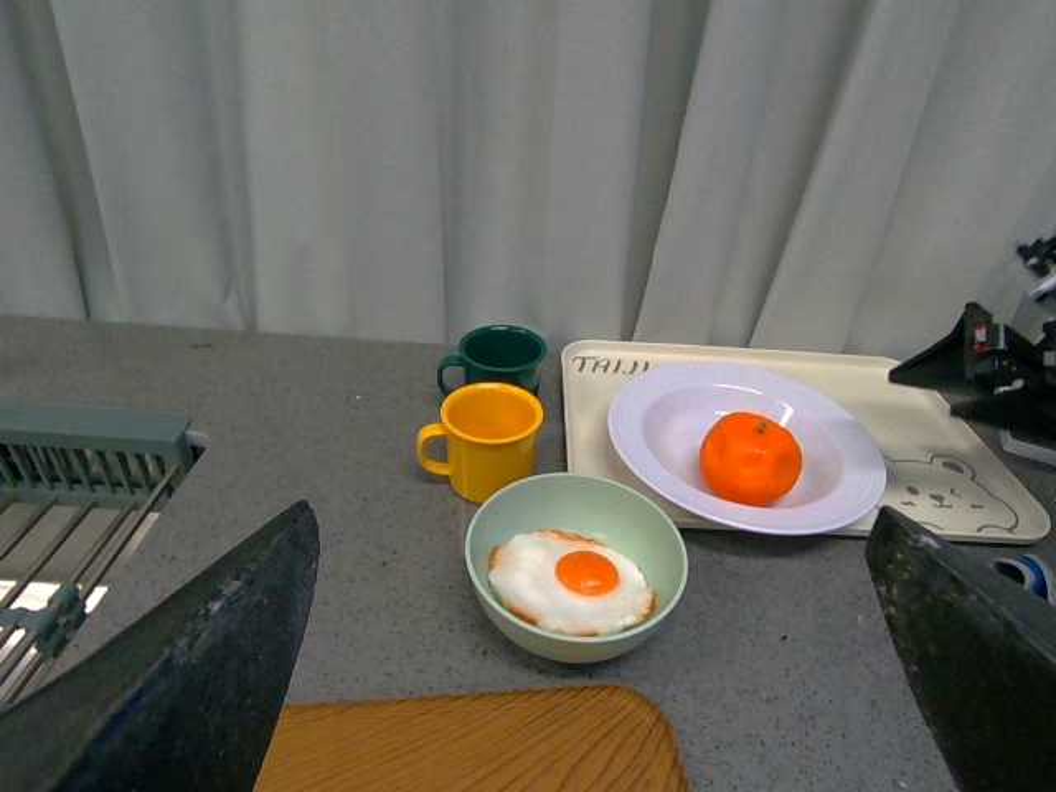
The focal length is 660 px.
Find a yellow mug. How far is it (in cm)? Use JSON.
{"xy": [489, 424], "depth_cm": 53.0}
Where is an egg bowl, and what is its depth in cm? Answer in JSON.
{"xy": [591, 507], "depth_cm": 46.1}
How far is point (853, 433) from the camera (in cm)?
57.3
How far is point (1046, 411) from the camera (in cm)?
41.9
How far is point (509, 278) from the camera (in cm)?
68.6
